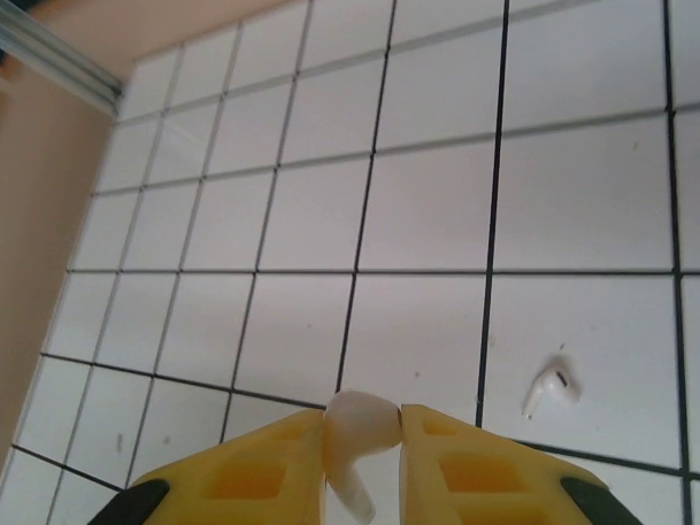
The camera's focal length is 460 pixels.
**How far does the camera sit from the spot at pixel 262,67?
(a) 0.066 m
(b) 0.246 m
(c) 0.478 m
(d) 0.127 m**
(c)

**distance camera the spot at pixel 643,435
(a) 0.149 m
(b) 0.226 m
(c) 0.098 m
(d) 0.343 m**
(b)

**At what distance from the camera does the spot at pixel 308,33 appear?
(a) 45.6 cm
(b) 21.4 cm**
(a)

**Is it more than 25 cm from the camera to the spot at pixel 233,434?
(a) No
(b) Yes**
(b)

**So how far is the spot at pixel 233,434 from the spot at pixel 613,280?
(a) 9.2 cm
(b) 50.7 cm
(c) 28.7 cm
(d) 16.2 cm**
(c)

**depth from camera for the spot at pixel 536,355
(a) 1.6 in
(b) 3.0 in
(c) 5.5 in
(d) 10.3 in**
(d)

